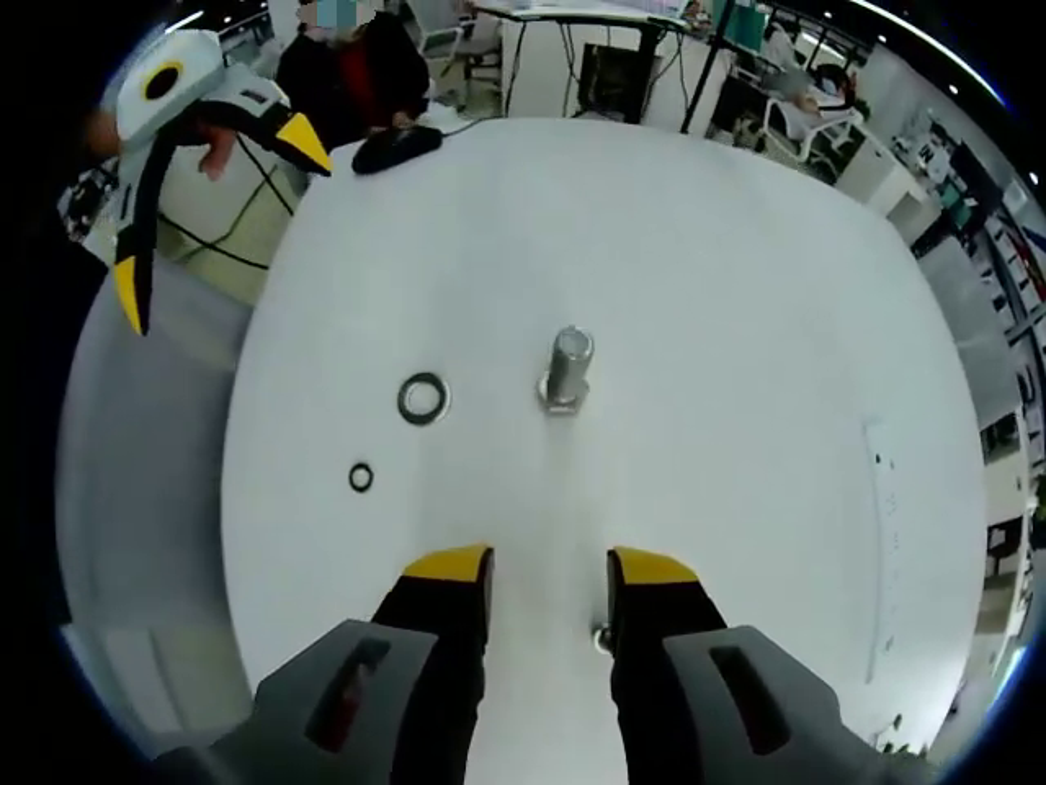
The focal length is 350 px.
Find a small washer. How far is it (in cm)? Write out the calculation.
Pixel: (422, 380)
Endpoints: (404, 419), (442, 380)
Span in pixels = √((442 - 404)² + (419 - 380)²) = 54 px
Actual span ≈ 3.5 cm
Depth = focal length × actual span / span in pixels = 350 × 3.5 / 54 = 22.7 cm
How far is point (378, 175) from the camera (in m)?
0.30
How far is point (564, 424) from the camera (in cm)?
21.4
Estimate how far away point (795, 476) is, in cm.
20.6
